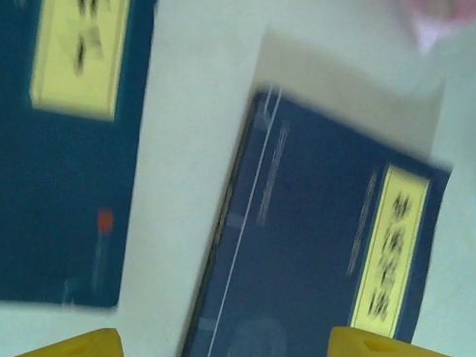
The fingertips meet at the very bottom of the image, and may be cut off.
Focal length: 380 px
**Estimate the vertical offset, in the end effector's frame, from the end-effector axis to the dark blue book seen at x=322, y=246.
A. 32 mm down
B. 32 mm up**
A. 32 mm down

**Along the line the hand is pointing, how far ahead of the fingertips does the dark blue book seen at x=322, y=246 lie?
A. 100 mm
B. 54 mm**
A. 100 mm

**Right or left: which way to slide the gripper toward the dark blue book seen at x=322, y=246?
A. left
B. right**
B. right

